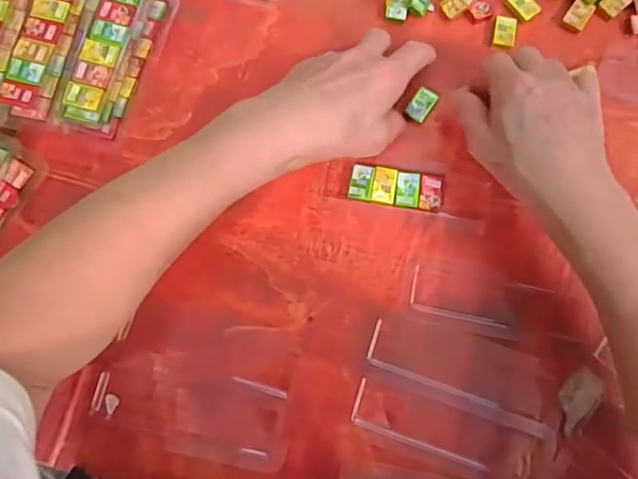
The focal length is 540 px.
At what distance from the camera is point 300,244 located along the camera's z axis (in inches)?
15.58

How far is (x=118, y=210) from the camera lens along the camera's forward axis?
282 millimetres

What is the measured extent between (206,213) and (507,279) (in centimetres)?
22.2

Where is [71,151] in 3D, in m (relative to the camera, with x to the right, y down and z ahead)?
(-0.183, -0.067, 0.399)

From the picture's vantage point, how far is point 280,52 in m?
0.41

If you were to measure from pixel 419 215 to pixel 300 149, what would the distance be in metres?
0.13

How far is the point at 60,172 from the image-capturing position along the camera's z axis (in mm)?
400

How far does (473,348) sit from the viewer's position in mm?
385

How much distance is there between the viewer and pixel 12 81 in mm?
376

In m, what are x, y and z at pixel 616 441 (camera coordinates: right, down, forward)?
(0.198, 0.131, 0.374)

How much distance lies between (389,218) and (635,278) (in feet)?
0.54

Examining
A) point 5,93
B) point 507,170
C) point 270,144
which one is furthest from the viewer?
point 5,93

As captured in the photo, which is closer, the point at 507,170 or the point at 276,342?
the point at 507,170

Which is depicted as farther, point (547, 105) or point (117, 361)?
point (117, 361)

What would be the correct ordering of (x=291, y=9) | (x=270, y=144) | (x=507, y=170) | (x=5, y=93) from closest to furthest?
1. (x=270, y=144)
2. (x=507, y=170)
3. (x=5, y=93)
4. (x=291, y=9)

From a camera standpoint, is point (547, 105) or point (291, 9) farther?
point (291, 9)

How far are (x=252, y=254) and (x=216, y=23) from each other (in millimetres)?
189

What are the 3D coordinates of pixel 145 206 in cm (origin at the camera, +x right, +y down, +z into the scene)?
(-9.1, -1.9, 28.4)

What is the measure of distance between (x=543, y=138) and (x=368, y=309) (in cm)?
16.5

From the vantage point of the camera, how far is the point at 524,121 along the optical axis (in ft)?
1.05

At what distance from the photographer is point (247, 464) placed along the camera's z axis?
0.38 m

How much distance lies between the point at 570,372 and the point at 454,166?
163 millimetres

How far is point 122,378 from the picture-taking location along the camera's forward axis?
0.39 meters
